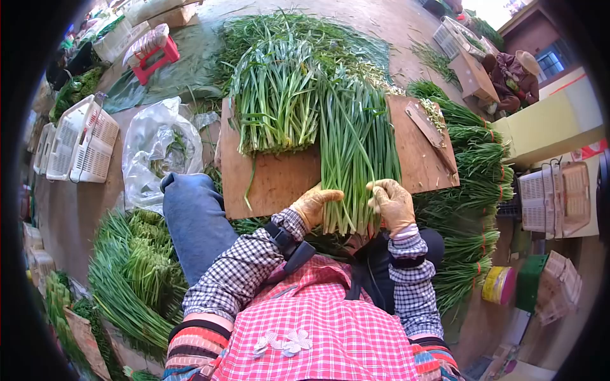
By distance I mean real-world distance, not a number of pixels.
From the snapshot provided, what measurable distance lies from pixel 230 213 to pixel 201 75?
980mm

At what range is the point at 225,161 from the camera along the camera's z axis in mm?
438

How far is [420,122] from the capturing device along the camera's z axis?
22.19 inches

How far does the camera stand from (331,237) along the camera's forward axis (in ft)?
2.360

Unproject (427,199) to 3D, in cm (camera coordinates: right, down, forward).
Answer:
(58.6, 0.5, 90.1)

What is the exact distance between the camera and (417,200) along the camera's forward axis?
0.938m

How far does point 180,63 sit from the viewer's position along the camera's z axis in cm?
81.8

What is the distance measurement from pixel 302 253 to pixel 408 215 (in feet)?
0.689

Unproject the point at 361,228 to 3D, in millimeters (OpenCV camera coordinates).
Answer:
(110, 73, 452)

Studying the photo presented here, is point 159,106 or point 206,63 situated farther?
point 206,63

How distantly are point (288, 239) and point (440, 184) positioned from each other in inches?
20.75

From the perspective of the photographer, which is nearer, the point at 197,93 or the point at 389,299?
the point at 389,299

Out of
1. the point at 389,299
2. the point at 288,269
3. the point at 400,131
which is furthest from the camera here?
the point at 400,131

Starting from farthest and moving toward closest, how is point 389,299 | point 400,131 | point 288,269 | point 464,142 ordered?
point 464,142, point 400,131, point 389,299, point 288,269

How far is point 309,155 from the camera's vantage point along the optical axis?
476 mm

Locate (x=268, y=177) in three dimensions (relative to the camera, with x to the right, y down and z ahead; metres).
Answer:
(-0.109, -0.049, 0.453)

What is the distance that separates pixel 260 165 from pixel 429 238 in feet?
1.498

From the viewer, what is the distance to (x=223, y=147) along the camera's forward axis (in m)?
0.445

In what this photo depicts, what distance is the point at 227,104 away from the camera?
443 mm

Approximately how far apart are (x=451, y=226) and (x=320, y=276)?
0.758 metres

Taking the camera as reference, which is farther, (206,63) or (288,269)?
(206,63)

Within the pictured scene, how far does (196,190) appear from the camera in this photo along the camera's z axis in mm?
336

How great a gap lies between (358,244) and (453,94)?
5.275 ft
